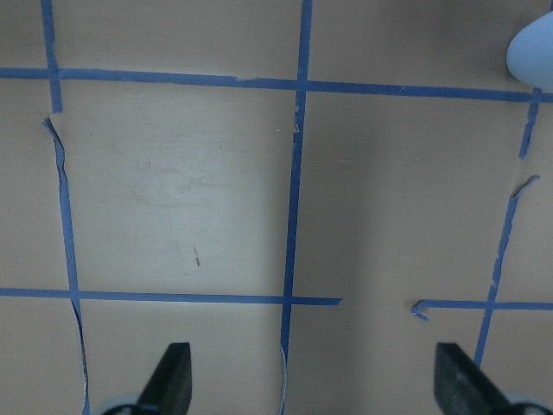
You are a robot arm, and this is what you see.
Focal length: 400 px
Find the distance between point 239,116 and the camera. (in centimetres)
Somewhere near 40.5 cm.
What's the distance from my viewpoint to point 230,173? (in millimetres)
422 mm from the camera.
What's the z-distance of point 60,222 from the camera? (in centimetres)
Maybe 43.0 cm.
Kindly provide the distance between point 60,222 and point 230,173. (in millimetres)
It's about 192 mm.
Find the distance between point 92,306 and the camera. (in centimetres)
45.9 cm.
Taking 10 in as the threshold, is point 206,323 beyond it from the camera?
yes
